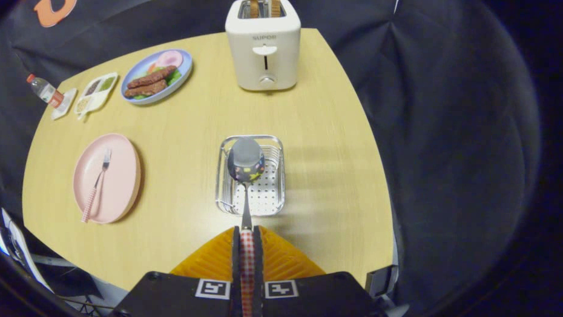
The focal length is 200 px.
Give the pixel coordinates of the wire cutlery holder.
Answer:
(273,197)

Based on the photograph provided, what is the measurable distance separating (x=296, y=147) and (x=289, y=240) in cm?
17.3

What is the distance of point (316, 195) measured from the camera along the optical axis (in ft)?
0.967

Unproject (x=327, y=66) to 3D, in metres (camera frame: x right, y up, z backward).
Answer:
(0.126, 0.260, -0.434)

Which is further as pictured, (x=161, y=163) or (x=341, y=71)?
(x=341, y=71)

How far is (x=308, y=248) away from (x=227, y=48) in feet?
1.860

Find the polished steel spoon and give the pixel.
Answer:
[245,159]

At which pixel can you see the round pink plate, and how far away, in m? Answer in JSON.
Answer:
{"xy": [123, 170], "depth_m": 0.290}

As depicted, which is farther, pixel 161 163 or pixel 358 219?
pixel 161 163

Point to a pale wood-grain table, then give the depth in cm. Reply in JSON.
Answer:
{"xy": [321, 176], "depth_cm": 30.9}

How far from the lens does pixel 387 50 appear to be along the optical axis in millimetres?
630

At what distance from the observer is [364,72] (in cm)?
83.3

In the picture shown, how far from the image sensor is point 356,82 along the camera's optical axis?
0.901 metres

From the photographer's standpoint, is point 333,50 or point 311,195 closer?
point 311,195

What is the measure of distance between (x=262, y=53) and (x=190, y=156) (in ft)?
0.771

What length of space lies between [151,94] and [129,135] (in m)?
0.118

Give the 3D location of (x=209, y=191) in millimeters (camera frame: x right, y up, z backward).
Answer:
(-114, -62, -294)

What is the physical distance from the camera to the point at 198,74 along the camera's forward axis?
0.402 metres

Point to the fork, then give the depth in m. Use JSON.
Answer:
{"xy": [94, 190], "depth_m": 0.259}

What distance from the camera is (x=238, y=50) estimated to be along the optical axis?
0.875ft

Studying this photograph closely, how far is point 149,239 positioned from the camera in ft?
0.803

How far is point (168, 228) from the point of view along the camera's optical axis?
0.260 meters
